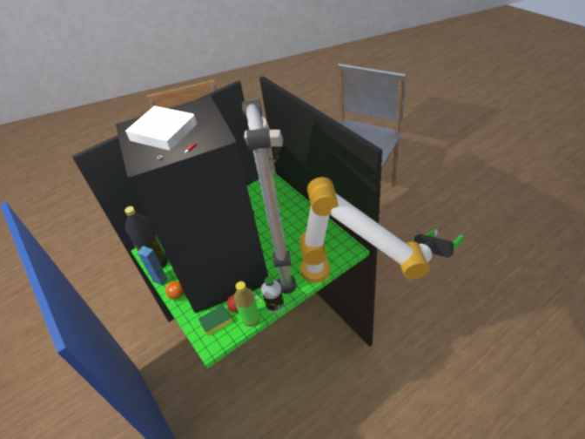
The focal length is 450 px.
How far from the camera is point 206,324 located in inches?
61.18

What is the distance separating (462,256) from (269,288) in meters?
1.578

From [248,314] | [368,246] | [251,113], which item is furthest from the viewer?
[368,246]

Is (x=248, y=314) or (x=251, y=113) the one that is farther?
(x=248, y=314)

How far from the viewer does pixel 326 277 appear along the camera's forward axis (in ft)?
5.466

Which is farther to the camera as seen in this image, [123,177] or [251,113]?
[123,177]

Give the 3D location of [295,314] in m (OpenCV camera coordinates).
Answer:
(0.017, 0.535, 2.497)

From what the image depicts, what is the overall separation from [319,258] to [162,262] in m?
0.650

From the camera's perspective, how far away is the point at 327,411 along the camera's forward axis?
6.938 feet

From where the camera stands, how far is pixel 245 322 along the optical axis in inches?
61.03

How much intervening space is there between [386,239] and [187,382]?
56.13 inches

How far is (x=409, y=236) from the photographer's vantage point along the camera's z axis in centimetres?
280.2

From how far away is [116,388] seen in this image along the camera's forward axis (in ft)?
4.565

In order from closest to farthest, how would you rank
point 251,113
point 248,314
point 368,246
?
point 251,113, point 248,314, point 368,246

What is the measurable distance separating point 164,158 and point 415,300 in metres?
1.758

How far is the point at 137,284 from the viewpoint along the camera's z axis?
276.5cm

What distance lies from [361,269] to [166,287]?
816 mm

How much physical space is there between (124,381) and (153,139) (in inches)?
37.37

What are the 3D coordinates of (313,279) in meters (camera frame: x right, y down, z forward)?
(0.079, 0.220, 1.643)

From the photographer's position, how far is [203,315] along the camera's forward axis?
1.580m

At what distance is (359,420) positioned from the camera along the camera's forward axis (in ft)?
6.800

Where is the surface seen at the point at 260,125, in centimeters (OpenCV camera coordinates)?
(-8.8, -25.9, 123.1)

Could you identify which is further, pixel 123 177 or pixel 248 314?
pixel 123 177
